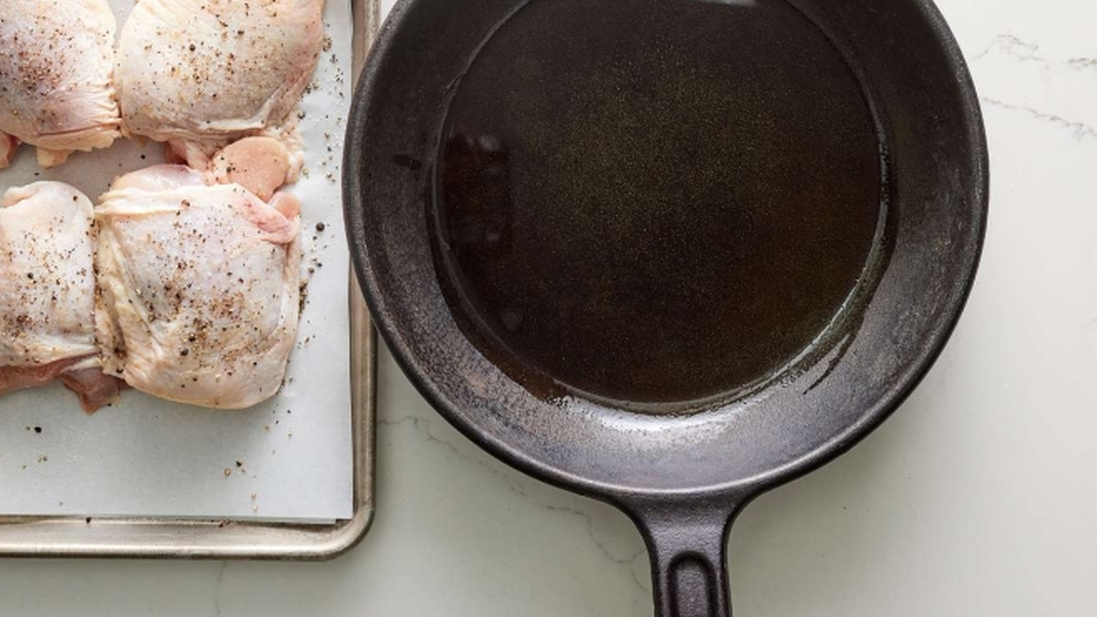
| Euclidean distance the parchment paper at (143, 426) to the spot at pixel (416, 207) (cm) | 17.1 |
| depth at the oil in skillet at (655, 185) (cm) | 77.0 |
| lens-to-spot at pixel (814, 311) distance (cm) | 77.1 |
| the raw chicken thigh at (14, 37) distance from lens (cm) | 75.6 |
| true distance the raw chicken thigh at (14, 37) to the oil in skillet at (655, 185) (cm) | 31.7 |
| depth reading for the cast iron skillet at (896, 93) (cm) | 76.9 |
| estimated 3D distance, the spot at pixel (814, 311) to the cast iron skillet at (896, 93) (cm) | 11.3 |
